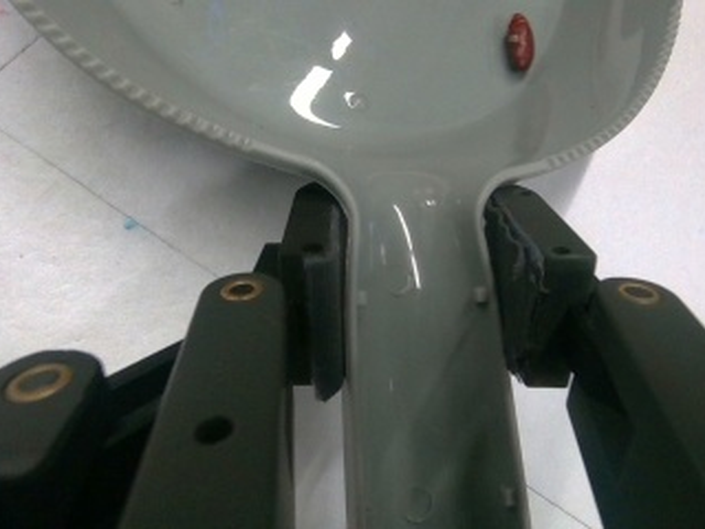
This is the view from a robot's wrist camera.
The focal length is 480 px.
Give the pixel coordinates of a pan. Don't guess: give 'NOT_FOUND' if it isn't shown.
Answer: 377,76
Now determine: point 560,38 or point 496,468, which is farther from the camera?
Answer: Point 560,38 sits farther back.
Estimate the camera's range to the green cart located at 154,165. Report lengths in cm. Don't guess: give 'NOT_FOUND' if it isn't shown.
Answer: NOT_FOUND
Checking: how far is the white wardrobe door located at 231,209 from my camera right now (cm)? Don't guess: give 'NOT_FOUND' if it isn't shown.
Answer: NOT_FOUND
